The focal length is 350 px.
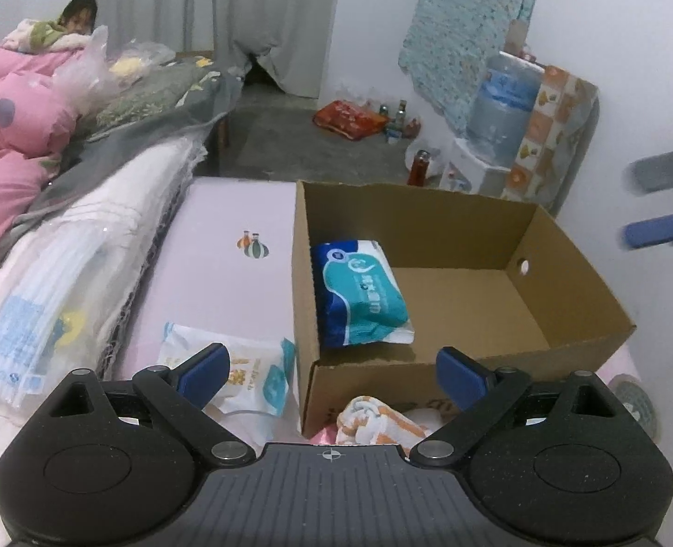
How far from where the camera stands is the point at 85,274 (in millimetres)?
260

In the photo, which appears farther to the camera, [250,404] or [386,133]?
[386,133]

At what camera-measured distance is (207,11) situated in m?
2.00

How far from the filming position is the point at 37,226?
29.8cm

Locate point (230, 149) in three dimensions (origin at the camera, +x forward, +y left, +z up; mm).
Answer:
(1709, 559, 654)

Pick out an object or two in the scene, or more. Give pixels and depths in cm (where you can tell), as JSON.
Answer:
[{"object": "orange-striped towel", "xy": [377, 420], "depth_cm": 17.0}, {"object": "cardboard box", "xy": [578, 263], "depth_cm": 31.9}, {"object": "wipes pack", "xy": [359, 296], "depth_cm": 30.1}, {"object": "white packet", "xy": [238, 374]}]

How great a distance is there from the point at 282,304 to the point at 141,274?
165 mm

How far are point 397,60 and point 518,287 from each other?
2.42 meters

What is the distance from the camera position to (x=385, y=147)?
1998 mm

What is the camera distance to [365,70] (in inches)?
90.47

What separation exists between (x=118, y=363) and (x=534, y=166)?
1.14 meters

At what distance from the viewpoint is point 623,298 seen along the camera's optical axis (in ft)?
2.50

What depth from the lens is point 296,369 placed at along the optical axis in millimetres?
291

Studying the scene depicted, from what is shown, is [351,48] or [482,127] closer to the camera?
[482,127]

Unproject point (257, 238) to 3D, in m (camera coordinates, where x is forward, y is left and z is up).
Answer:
(0.437, 0.101, 0.045)

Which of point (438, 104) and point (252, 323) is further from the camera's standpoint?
point (438, 104)

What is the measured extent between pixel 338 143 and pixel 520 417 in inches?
79.28

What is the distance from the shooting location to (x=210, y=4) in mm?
1958
